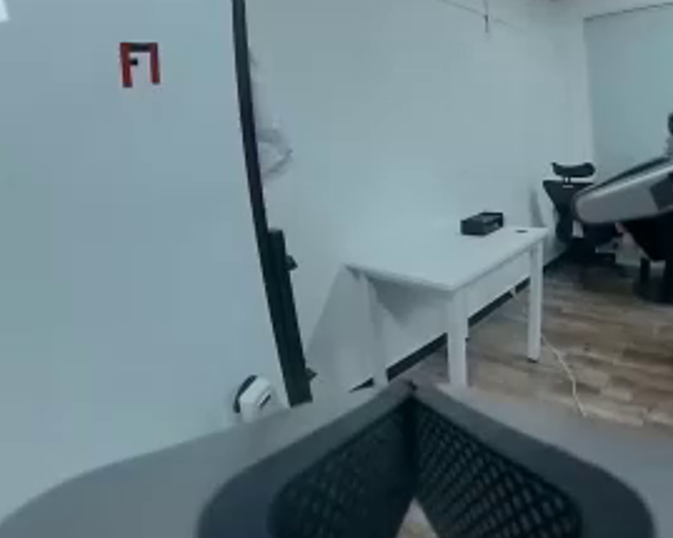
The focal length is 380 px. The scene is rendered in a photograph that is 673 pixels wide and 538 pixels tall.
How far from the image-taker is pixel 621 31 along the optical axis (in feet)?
7.408

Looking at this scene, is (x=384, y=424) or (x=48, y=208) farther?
(x=48, y=208)

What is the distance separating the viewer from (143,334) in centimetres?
48.6

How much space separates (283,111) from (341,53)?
1.420 feet

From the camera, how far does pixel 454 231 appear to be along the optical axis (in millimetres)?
2008

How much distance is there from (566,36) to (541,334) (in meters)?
2.763

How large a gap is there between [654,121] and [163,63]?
11.540 ft

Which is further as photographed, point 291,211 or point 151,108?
point 291,211

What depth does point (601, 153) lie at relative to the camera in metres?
2.754

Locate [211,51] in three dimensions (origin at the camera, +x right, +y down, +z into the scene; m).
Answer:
(-0.181, -0.291, 0.462)

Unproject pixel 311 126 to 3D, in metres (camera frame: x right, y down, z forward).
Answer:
(-0.122, -0.624, 1.594)

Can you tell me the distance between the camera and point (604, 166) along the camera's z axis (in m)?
2.771

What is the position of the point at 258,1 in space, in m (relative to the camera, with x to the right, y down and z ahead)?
(-0.363, -1.103, 1.346)

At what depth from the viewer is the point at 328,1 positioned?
4.964 feet

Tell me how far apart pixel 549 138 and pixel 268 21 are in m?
2.518

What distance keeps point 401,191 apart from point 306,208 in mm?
575

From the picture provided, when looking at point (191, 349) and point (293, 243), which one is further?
point (293, 243)

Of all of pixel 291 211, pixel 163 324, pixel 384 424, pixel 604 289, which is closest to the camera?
pixel 384 424

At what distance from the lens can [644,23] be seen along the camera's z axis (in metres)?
2.083

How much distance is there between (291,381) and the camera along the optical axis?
2.093 ft

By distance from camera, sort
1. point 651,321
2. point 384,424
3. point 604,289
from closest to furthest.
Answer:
point 384,424 < point 651,321 < point 604,289

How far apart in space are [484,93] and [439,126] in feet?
1.794

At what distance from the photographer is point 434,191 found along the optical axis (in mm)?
2082
